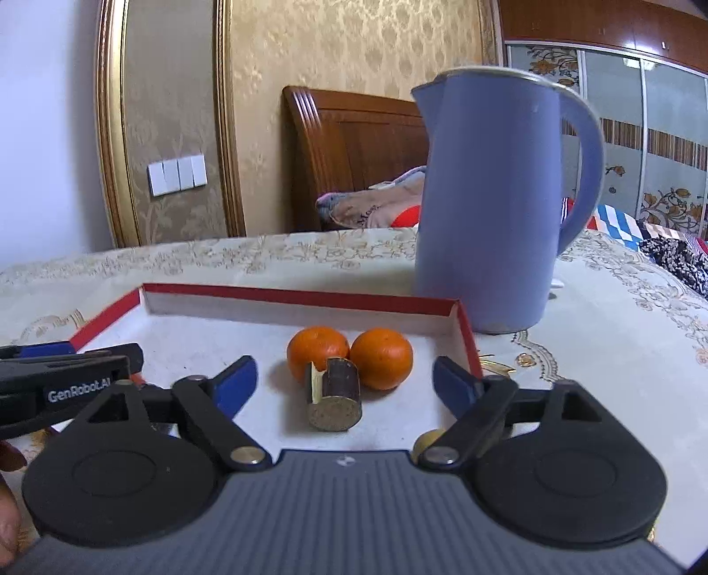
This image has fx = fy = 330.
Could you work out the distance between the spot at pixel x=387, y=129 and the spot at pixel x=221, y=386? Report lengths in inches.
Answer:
58
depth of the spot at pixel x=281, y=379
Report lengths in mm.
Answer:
234
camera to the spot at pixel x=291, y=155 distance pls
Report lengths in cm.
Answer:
116
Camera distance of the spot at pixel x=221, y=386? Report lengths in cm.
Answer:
10
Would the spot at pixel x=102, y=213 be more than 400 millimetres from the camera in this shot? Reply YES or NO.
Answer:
YES.
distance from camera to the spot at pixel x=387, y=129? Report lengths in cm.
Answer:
137
